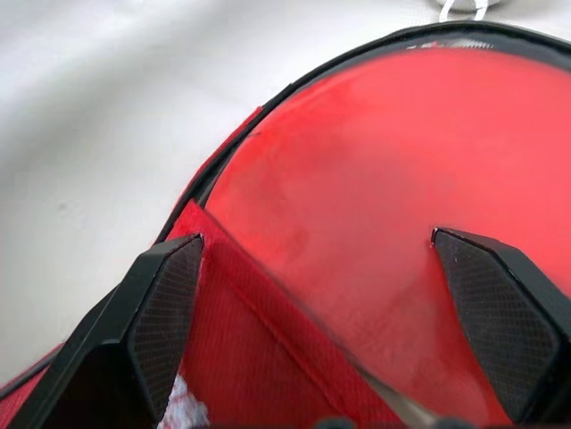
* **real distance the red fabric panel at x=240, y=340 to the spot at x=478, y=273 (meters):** 0.062
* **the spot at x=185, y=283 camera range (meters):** 0.086
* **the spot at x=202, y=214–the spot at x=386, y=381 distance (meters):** 0.077
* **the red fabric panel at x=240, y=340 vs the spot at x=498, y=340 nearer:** spot at x=498, y=340
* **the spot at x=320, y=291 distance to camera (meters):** 0.100
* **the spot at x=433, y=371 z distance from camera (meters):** 0.088
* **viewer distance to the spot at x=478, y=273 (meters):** 0.079
